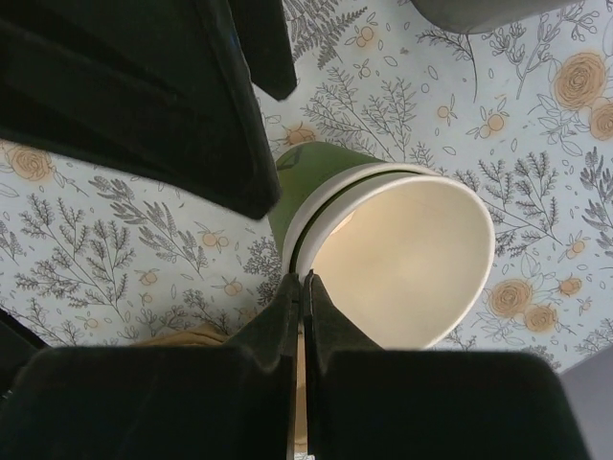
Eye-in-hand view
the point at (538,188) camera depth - 302 mm
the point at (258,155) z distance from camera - 98 mm
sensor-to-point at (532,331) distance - 350 mm
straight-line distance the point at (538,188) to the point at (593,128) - 57 mm
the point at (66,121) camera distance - 85 mm
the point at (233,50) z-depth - 80 mm
